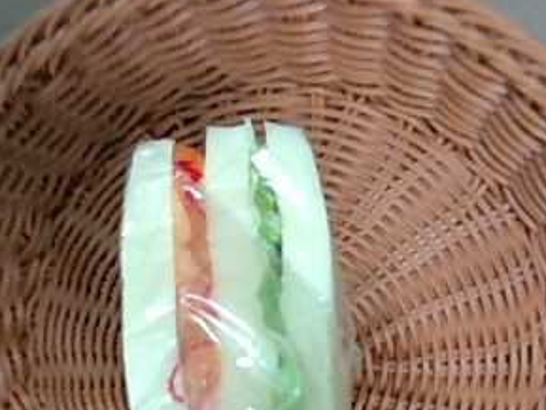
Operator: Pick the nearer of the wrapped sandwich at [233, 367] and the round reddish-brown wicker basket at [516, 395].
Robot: wrapped sandwich
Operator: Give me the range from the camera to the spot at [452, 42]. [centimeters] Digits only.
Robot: 24.4
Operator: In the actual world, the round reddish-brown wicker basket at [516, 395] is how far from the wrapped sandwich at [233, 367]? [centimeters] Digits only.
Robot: 16.8
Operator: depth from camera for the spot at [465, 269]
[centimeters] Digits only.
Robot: 28.0
